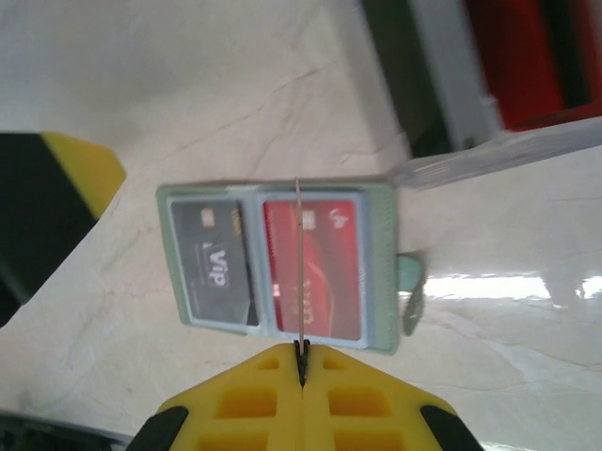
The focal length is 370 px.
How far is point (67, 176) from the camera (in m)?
0.134
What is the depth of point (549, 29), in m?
0.115
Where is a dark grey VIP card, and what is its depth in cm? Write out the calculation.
Pixel: (208, 225)
Opposite edges: (204, 201), (223, 321)
Apparent size = √((223 − 204)² + (321 − 201)²) = 121 px
Physical size ≈ 8.5 cm
Distance = focal length × physical size ÷ apparent size = 370 × 8.5 ÷ 121 = 26.0 cm
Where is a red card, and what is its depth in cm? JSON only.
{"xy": [331, 270], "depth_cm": 21.7}
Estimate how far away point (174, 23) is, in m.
0.213
